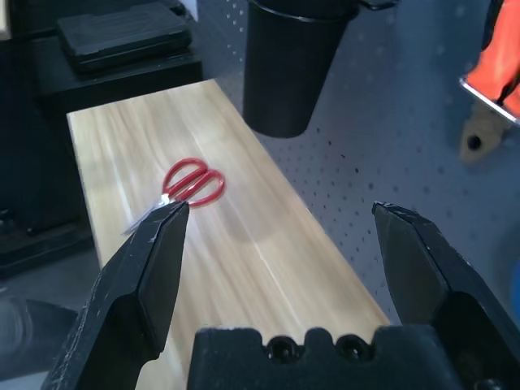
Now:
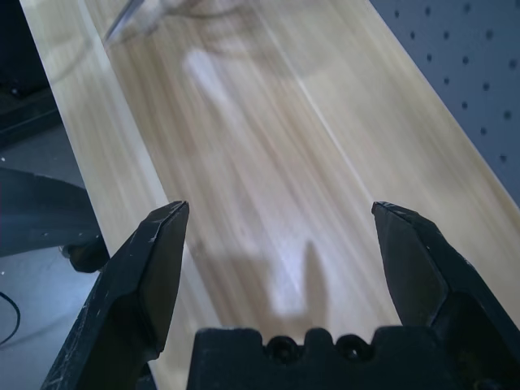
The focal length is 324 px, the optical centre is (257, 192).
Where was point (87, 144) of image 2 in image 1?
hidden
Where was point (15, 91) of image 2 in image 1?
[29, 230]
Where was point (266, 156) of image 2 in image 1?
[231, 291]
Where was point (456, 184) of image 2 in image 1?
[351, 309]
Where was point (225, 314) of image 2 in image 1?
out of view
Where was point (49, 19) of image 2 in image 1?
[102, 203]
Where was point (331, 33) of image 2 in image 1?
[274, 213]
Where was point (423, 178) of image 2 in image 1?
[330, 305]
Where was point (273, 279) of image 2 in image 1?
hidden
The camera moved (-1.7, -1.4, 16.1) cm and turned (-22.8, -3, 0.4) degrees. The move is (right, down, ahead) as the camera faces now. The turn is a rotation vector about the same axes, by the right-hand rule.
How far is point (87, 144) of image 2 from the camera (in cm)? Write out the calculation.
Same point in image 1: hidden, so can't triangulate
Depth ≈ 24.9 cm
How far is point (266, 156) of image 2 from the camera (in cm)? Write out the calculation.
Same point in image 1: (231, 291)
Lens distortion: small
Corrected for the turn = (231, 291) rotated by (22.8, 3, -0.4) degrees = (249, 159)
Shift in x = 249 − 266 = -17 px
Pixels from centre = 249 − 257 = -8 px
Depth = (focal length × move right − pixels from centre × move ahead) ÷ shift = (324 × (-1.7) − (-8) × 16.1) ÷ (-17) = (-550.8 − (-128.8)) ÷ (-17) = -422 ÷ (-17) = 24.8 cm
